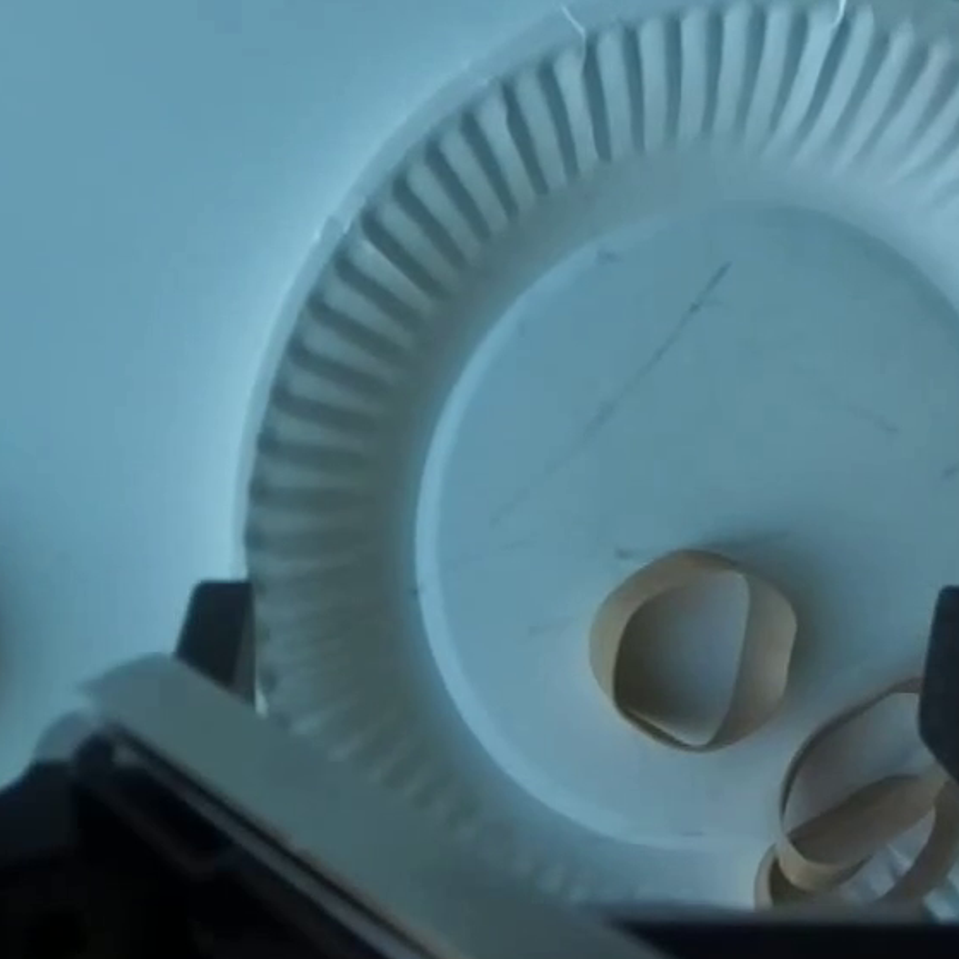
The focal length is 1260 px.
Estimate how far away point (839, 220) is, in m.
0.271
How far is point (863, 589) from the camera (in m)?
0.280
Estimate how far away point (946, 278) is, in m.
0.277
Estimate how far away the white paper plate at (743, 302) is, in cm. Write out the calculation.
Actual span ≈ 16.0 cm
Edge pixels: (491, 58), (850, 695)
Span in the image = sqrt((850 - 491)^2 + (695 - 58)^2) = 731 px
Distance from the camera = focal length * actual span / span in the image = 1260 * 16.0 / 731 = 27.6 cm
